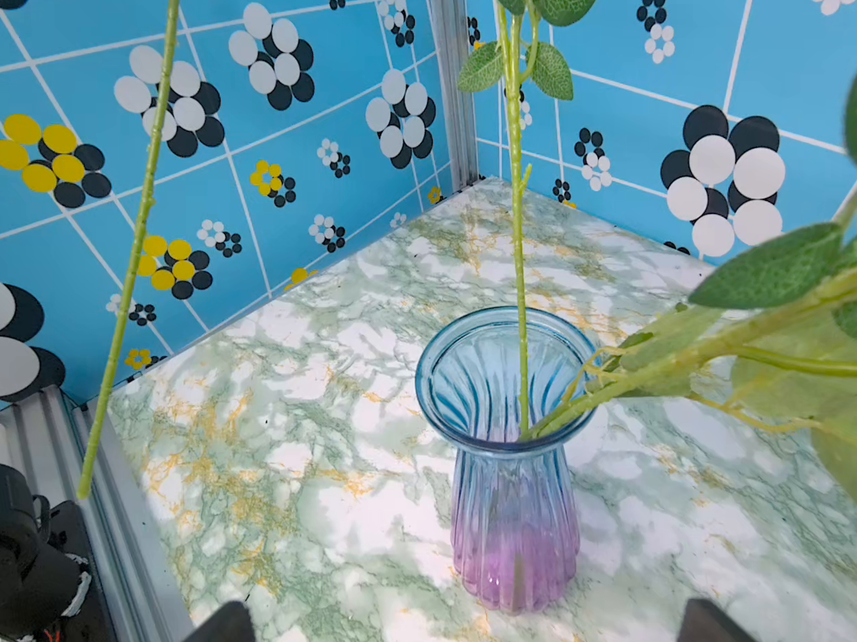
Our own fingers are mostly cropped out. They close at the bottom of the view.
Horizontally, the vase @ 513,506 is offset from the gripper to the right.
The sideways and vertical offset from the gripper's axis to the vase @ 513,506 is 0.034 metres to the right and 0.109 metres down.
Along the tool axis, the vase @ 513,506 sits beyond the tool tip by 0.152 metres.
